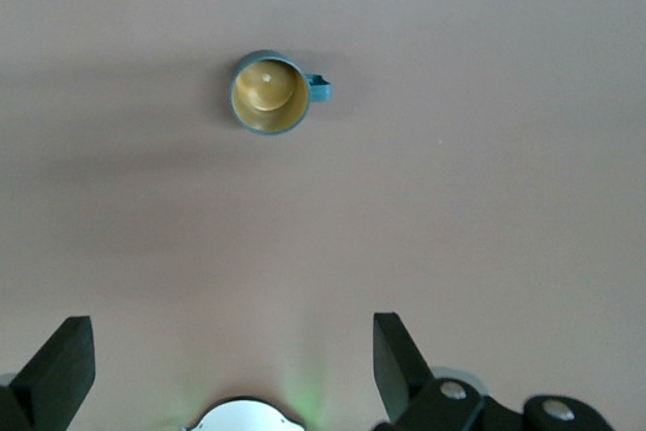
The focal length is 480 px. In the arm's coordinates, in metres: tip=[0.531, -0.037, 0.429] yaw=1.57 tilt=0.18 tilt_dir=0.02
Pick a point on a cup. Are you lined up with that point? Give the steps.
Cup: pixel (271, 95)
Going straight down, the gripper lands at: (250, 96)
Gap right in the picture ≈ 0.025 m
Gap up in the picture ≈ 0.001 m
Picture right, in the arm's axes = (cos(yaw), sin(yaw)) = (cos(1.57), sin(1.57)) = (0.001, 1.000)
Picture up, in the arm's axes = (-sin(yaw), cos(yaw)) = (-1.000, 0.001)
Move = gap right × picture right + gap up × picture up = 0.025 × (0.001, 1.000) + 0.001 × (-1.000, 0.001) = (-0.001, 0.025) m
New position = tip + move = (0.531, -0.037) + (-0.001, 0.025) = (0.530, -0.012) m
Distance to move = √((-0.001)² + 0.025²) = 0.025 m
Lined up (within 0.02 m)? 0.025 ≥ 0.02, so no
